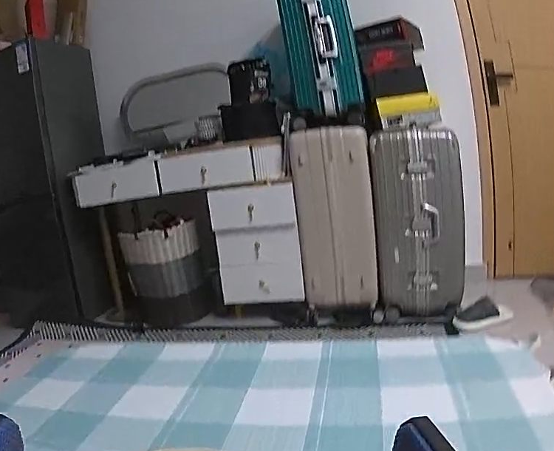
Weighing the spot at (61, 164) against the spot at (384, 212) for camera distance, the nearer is the spot at (384, 212).
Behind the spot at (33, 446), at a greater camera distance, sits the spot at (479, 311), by 1.2 meters.
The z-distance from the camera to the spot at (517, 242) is 2.1 meters.
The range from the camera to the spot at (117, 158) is 1.9 meters.
